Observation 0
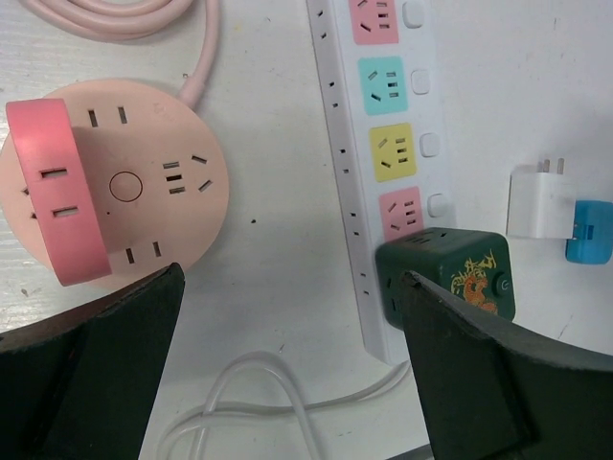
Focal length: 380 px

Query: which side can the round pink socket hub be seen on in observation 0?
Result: left
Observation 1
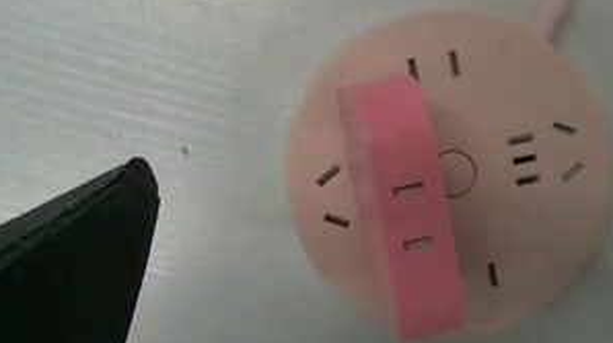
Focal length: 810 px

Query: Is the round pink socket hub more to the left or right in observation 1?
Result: right
